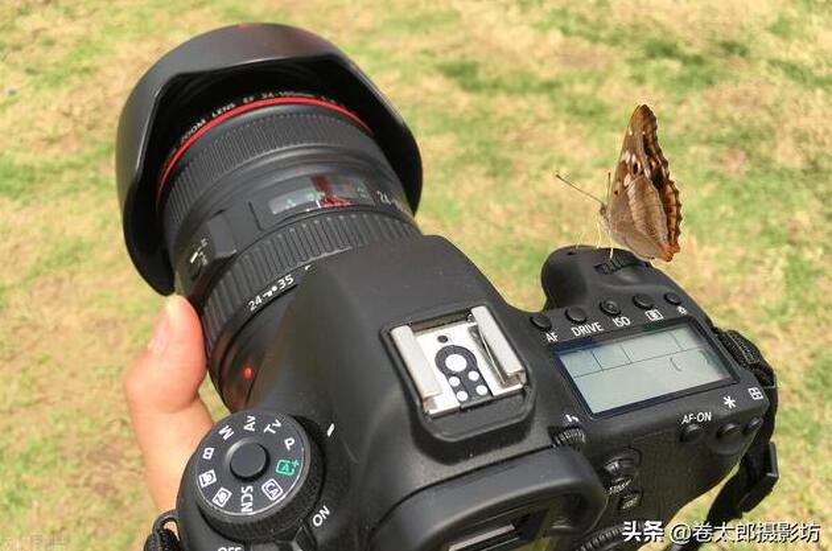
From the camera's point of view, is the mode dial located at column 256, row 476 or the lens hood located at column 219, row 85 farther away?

The lens hood.

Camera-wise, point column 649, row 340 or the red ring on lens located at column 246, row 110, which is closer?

Point column 649, row 340.

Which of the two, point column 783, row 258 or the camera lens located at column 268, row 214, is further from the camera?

Point column 783, row 258.

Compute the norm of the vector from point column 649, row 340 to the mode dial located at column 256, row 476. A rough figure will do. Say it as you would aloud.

Thirteen centimetres.

